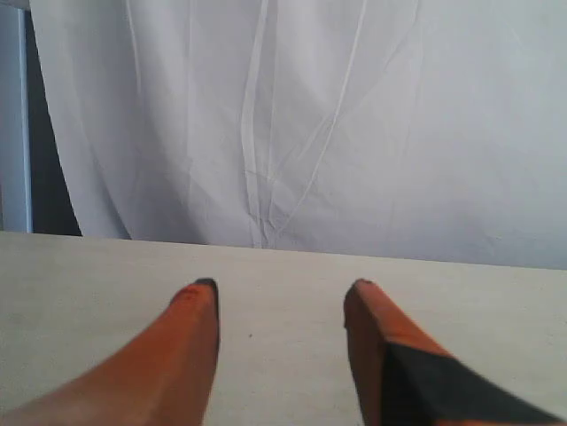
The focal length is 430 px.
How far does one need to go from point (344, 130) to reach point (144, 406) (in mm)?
721

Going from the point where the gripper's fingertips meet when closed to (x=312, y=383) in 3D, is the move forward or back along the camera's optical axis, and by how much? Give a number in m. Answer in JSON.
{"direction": "forward", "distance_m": 0.313}

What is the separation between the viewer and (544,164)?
81.7 cm

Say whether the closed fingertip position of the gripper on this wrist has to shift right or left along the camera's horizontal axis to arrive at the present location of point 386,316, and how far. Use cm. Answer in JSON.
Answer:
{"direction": "right", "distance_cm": 2.1}

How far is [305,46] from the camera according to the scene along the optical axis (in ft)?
2.309

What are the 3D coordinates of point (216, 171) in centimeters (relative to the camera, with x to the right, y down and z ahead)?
(-11.4, -3.7, 75.4)

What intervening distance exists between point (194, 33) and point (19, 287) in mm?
430

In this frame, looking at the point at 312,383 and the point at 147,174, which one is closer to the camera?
the point at 312,383

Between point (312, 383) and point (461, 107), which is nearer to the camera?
point (312, 383)

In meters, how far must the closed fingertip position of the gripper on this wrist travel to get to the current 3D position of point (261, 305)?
0.447

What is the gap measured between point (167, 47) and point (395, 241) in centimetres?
53.3

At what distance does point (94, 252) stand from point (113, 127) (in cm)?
21.5

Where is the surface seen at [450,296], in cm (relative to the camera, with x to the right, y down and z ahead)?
(24.9, 15.3, 65.0)

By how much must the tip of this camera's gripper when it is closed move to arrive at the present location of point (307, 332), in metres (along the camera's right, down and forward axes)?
(0.028, 0.130, 0.392)

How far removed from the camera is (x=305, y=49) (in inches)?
27.76

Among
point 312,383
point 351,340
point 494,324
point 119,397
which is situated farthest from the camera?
point 494,324

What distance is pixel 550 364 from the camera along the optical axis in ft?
1.698

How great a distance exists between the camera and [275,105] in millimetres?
730

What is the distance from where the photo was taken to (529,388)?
471mm

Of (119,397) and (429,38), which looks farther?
(429,38)

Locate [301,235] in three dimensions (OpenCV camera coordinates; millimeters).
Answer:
(36, 79, 816)

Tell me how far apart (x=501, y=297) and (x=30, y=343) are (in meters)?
0.626

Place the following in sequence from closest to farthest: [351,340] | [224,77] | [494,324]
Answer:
[351,340]
[494,324]
[224,77]

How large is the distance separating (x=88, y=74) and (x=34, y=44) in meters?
0.100

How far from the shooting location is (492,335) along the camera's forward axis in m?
0.562

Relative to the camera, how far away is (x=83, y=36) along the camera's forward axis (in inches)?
26.73

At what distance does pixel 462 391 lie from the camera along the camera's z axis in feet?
0.225
